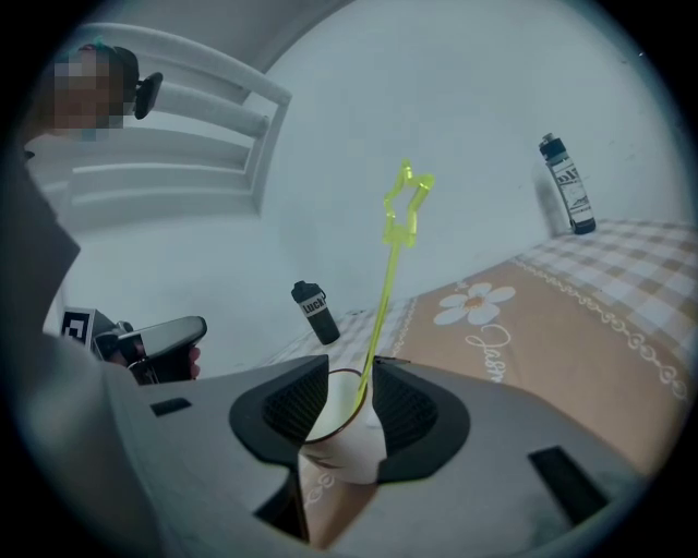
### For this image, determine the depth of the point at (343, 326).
That's 60.1 cm.

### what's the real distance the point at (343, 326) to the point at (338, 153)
Approximately 66.5 cm.

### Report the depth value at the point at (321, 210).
The depth is 64.2 cm.

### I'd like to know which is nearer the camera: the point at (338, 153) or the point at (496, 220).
It looks like the point at (496, 220) is nearer.

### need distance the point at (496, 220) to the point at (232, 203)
Roughly 114.8 cm in a straight line.

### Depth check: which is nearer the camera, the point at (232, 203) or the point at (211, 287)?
The point at (211, 287), it seems.

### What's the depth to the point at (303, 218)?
Somewhere near 69.3 cm.

